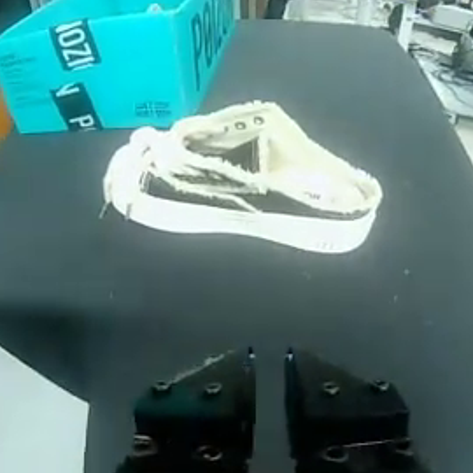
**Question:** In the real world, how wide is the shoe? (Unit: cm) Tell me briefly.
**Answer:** The width across the shoe works out to 11.8 centimeters.

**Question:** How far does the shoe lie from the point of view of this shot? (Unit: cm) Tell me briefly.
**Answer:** The distance between the lens and the shoe is 29.5 centimeters.

